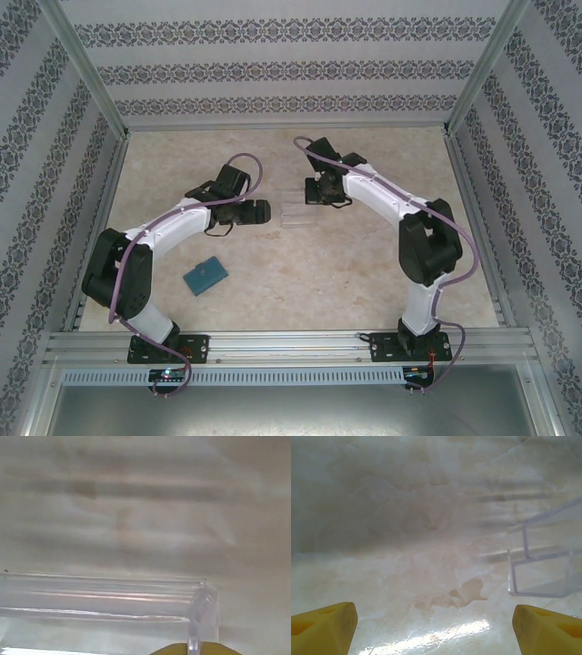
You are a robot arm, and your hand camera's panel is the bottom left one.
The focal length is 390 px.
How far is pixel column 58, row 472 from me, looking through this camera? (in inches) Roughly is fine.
around 8 inches
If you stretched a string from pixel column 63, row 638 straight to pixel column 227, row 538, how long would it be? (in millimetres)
around 99 millimetres
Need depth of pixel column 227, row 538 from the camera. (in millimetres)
around 179 millimetres
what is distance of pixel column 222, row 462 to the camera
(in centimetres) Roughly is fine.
around 17 centimetres
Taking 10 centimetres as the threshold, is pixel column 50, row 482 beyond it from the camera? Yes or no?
yes
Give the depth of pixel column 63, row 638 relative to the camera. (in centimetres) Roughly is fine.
around 21 centimetres
